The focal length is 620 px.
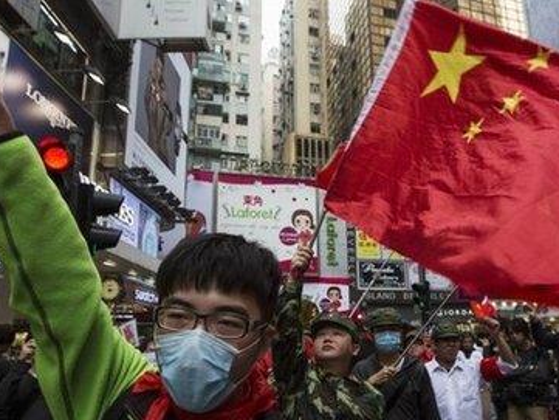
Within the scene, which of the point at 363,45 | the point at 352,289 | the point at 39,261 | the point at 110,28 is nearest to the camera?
the point at 39,261

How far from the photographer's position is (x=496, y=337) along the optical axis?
5979mm

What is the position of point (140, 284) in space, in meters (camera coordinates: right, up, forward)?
(-4.29, -2.31, 19.58)

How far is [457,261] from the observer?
3.75m

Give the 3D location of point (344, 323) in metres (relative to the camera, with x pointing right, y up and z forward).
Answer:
(0.44, -0.76, 4.13)

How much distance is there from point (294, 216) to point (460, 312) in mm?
19283

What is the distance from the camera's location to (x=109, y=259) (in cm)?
1699

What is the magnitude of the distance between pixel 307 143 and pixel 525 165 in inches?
2855

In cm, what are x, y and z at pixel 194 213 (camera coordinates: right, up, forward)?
(-386, -15, 2881)

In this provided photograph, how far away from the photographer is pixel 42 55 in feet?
55.7

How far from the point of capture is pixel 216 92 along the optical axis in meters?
65.7

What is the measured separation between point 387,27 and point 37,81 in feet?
205

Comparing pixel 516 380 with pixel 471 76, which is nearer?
pixel 471 76

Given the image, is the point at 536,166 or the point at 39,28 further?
the point at 39,28

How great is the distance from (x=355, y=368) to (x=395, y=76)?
110 inches

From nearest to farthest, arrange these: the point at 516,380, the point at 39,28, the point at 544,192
1. the point at 544,192
2. the point at 516,380
3. the point at 39,28

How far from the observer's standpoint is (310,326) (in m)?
4.42

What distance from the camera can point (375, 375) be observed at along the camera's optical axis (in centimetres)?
519

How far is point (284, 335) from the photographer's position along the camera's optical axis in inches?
123

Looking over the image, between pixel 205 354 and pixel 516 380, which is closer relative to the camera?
pixel 205 354

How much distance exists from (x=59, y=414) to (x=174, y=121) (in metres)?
26.8

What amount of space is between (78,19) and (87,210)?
1756cm

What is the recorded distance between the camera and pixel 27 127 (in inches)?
520
